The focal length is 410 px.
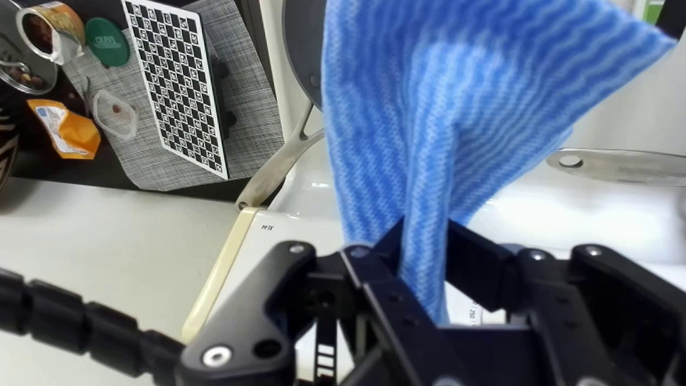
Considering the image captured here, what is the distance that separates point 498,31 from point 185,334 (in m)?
0.370

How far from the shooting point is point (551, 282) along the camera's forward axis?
0.348 ft

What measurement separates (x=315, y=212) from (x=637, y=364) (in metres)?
0.442

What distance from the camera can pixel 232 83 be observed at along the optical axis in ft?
2.388

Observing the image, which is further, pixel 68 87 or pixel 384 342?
pixel 68 87

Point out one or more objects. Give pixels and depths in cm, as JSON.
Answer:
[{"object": "towel", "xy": [465, 114], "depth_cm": 14.6}, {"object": "pan", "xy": [304, 47], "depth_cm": 40.4}]

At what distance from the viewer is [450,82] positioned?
146 mm

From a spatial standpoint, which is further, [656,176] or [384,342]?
[656,176]

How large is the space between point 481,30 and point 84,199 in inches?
42.46

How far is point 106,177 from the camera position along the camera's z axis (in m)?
0.987

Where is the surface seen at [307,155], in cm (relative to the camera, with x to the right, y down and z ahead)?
(-4.9, -5.2, 55.6)

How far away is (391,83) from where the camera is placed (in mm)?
152

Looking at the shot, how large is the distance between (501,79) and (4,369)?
0.861 meters

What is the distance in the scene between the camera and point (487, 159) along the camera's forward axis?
0.156 meters

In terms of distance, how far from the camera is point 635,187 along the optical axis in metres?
0.470

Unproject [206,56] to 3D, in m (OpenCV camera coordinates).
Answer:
(-0.214, -0.213, 0.636)

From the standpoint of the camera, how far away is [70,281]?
0.781 metres
